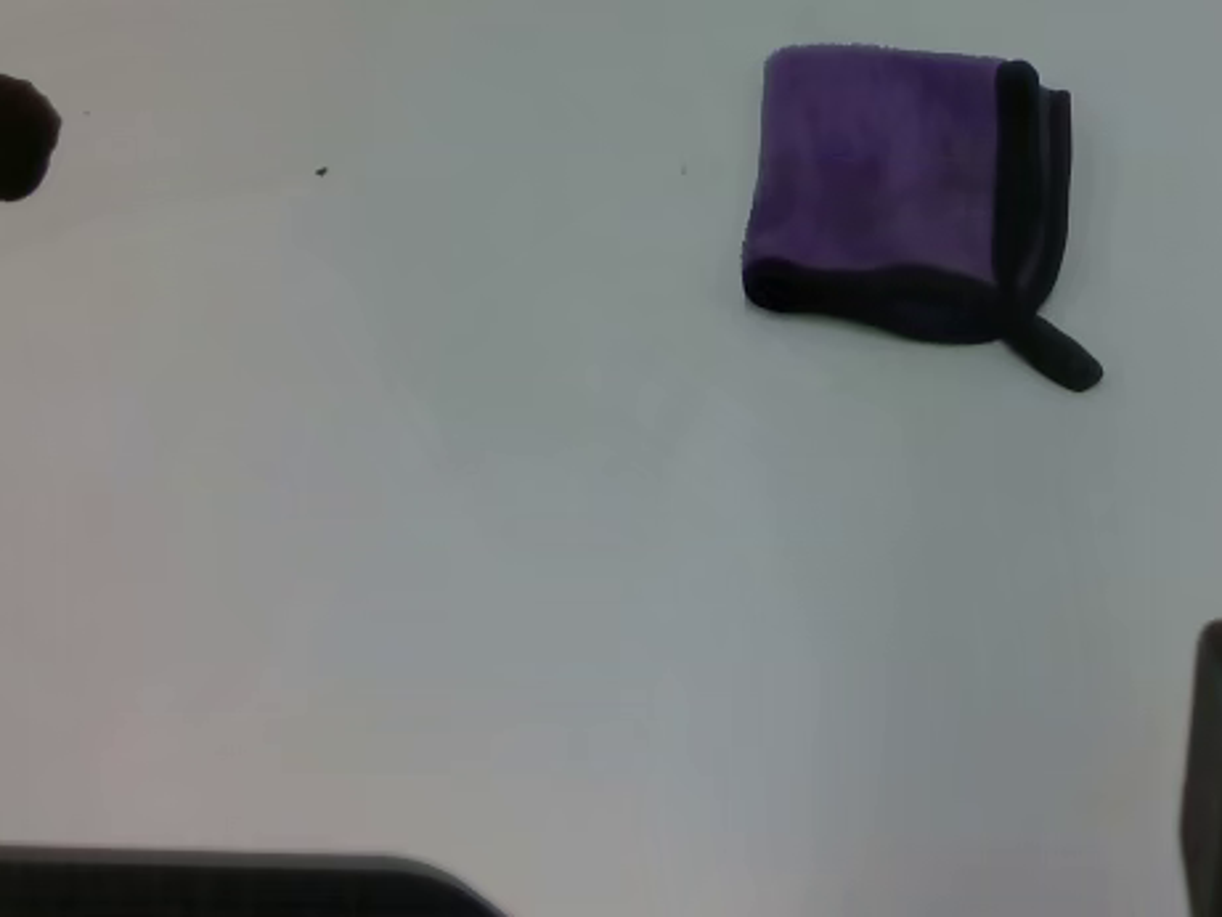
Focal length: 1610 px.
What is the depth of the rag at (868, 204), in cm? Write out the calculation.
Real span ≈ 11.2 cm
Endpoints: (755, 191), (1068, 228)
Apparent span = √((1068 - 755)² + (228 - 191)²) = 315 px
Depth = focal length · real span / apparent span = 1610 · 11.2 / 315 = 57.2 cm
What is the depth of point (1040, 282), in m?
0.560
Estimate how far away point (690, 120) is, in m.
0.607
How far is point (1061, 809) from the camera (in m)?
0.470
